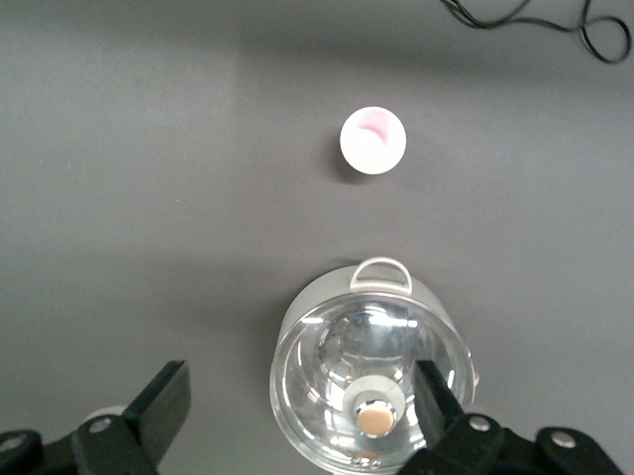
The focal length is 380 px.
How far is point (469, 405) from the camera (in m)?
0.460
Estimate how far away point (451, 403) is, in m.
0.117
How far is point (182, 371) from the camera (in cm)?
15.2
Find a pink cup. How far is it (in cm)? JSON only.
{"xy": [373, 139], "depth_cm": 52.1}
